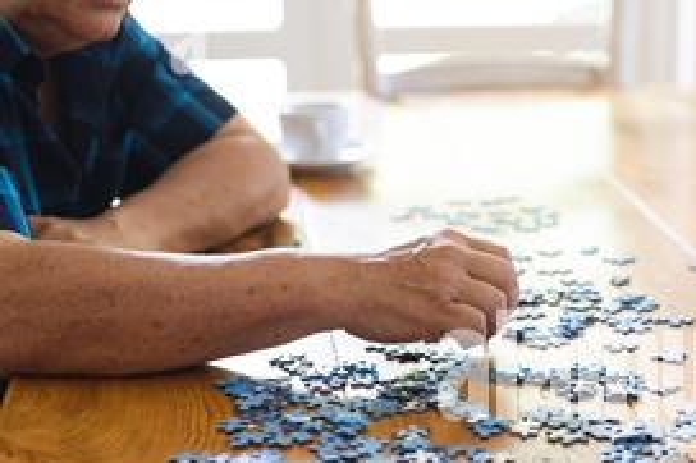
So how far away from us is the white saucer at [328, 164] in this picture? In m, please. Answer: 3.996m
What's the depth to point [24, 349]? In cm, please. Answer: 301.0cm
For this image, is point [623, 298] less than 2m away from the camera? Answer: no
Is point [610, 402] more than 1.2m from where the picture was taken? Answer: yes
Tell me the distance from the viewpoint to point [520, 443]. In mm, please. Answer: 2843mm
